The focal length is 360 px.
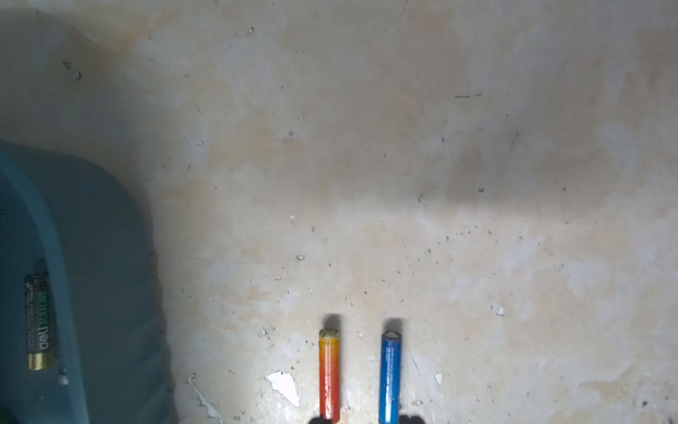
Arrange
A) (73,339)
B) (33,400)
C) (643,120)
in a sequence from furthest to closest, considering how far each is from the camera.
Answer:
(33,400), (643,120), (73,339)

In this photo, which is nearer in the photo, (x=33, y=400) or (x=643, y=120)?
(x=643, y=120)

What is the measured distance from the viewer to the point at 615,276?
0.558 feet

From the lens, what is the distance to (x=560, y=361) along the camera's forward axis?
173 millimetres

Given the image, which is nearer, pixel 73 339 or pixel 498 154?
pixel 73 339

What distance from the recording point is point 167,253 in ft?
0.60

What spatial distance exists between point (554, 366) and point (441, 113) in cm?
12.7

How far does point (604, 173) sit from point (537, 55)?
0.06 metres

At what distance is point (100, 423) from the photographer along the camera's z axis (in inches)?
4.84

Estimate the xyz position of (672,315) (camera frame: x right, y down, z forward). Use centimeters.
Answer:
(16.0, 4.7, 16.9)

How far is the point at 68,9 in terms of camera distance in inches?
7.09

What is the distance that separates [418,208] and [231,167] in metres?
0.09

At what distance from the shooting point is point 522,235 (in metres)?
0.17

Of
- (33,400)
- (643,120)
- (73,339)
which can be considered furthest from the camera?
(33,400)

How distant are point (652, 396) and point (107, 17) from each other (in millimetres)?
313

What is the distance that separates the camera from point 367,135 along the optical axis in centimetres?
17.4

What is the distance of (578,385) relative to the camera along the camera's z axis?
0.568 feet

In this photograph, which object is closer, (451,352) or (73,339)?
(73,339)

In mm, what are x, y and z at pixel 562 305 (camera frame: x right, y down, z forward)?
(108, 42, 172)

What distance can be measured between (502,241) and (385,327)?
68 mm

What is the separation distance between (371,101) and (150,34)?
108 mm

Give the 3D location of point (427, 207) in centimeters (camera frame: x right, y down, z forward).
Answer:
(4.3, -0.1, 17.4)

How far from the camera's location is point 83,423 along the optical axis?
0.12m
